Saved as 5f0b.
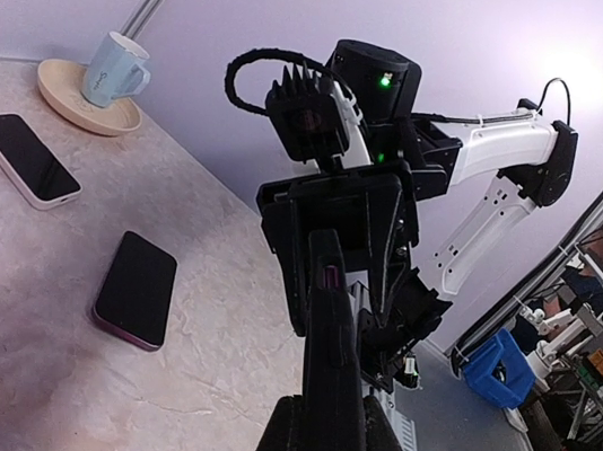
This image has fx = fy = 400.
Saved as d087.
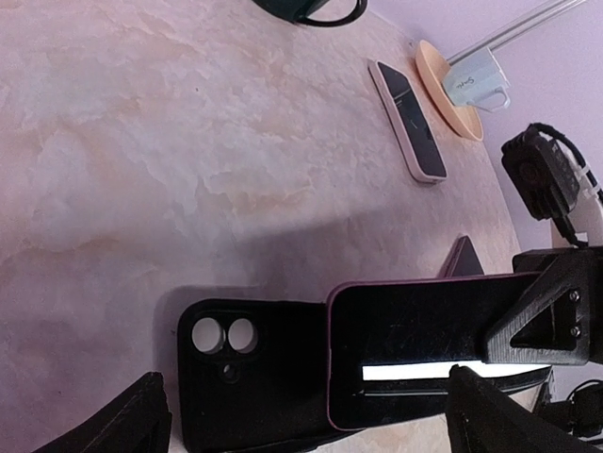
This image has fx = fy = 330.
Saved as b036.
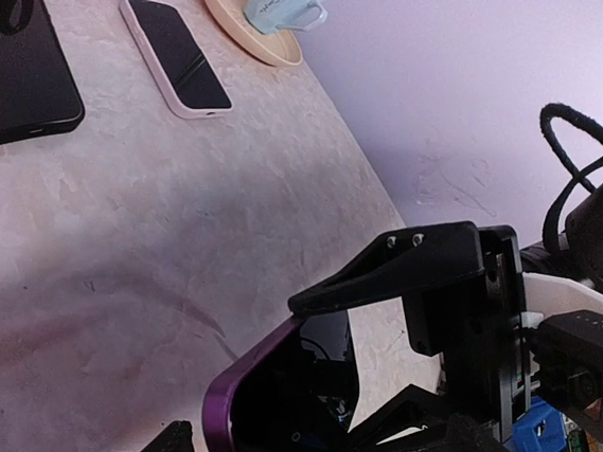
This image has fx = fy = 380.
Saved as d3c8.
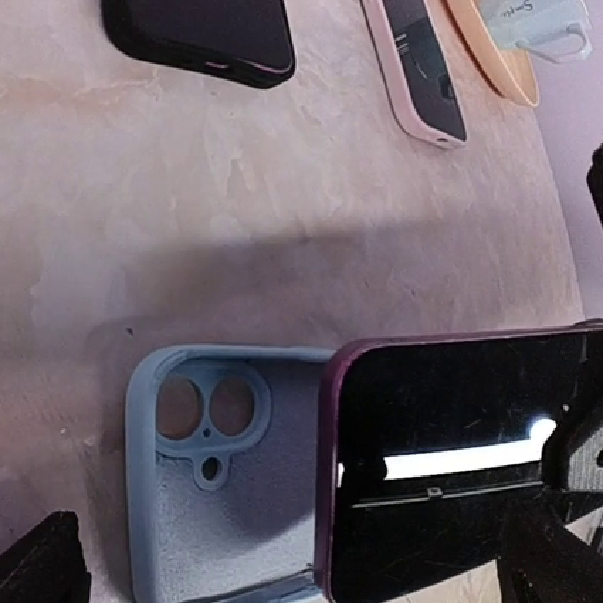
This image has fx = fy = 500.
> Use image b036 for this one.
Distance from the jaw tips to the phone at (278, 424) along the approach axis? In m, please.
Around 0.013 metres forward.
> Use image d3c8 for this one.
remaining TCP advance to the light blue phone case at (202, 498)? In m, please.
Around 0.025 metres forward.
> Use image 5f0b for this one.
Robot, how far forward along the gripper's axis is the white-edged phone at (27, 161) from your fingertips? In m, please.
0.273 metres more.
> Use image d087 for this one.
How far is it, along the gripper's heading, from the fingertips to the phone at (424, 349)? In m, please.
Close to 0.039 metres.
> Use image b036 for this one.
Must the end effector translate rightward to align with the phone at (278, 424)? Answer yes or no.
No
